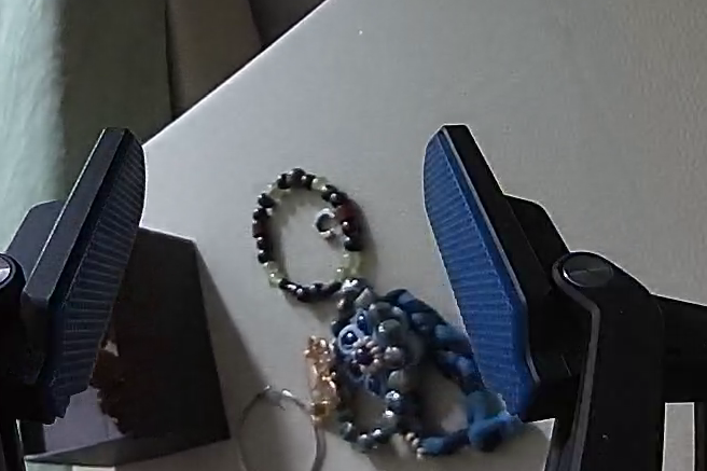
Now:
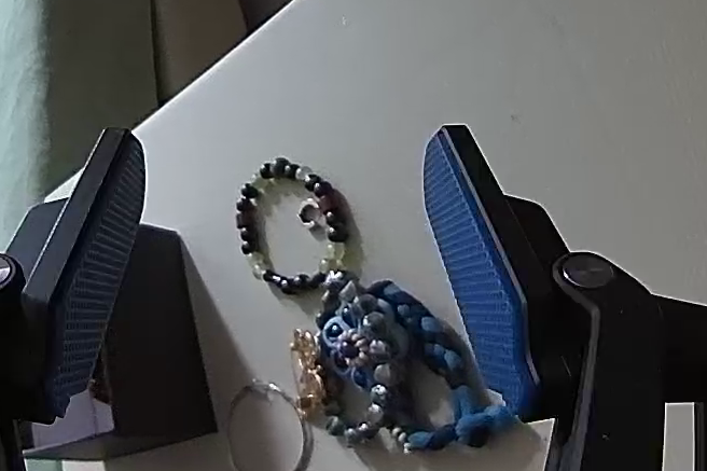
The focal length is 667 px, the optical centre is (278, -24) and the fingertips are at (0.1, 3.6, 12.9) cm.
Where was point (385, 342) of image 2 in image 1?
[399, 348]
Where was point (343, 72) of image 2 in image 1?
[358, 83]
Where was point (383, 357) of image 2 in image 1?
[397, 363]
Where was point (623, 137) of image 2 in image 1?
[629, 145]
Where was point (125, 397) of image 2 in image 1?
[131, 400]
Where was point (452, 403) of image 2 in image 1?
[464, 409]
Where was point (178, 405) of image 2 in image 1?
[190, 411]
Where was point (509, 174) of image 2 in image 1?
[508, 175]
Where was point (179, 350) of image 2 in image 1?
[192, 357]
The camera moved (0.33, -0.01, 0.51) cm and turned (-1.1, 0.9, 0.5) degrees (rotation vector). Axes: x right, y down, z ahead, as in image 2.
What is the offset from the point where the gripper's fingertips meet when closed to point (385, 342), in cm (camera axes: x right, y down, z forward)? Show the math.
In image 1: (399, 348)
Lens distortion: too large to triangulate
Depth ~ 20.8 cm
Right of the camera ~ 3.8 cm
Down from the camera ~ 12.9 cm
From the fingertips = (right, down, depth) - fingertips = (3.8, 12.9, 20.8) - (0.1, 3.6, 12.9) = (3.7, 9.3, 7.9) cm
Between the fingers? no
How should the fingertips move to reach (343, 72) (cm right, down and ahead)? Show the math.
In image 1: (358, 83)
Lens distortion: small
Corrected for the turn = (358, 83) rotated by (1.1, -0.9, -0.5) degrees = (348, 69)
Disparity in x = 348 - 343 = 5 px, too small to triangulate
Depth ~ 30.3 cm
Right of the camera = (x - centre x) * depth / focal length = (343 - 278) * 30.3 / 667 = 3.0 cm
Down from the camera = (y - centre y) * depth / focal length = (72 - (-24)) * 30.3 / 667 = 4.4 cm
From the fingertips = (right, down, depth) - fingertips = (3.0, 4.4, 30.3) - (0.1, 3.6, 12.9) = (2.9, 0.8, 17.4) cm
Between the fingers? no
